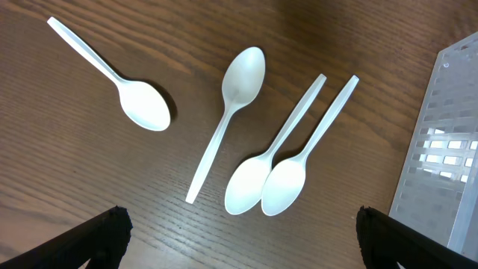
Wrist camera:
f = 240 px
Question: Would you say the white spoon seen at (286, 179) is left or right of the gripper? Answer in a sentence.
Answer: From the hand's current position, the white spoon seen at (286, 179) is to the right.

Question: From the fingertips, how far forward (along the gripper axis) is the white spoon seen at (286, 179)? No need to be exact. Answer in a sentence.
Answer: Projected onto the approach axis, the distance from the fingertips to the white spoon seen at (286, 179) comes to 0.12 m.

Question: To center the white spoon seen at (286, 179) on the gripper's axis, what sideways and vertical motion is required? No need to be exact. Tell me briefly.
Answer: Shift 0.05 m right and 0.07 m down.

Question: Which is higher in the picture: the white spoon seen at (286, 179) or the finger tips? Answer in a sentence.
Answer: In the picture, the white spoon seen at (286, 179) appears higher than the finger tips.

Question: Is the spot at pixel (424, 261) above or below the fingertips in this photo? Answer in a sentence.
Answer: In the photo, the spot at pixel (424, 261) is below the fingertips.

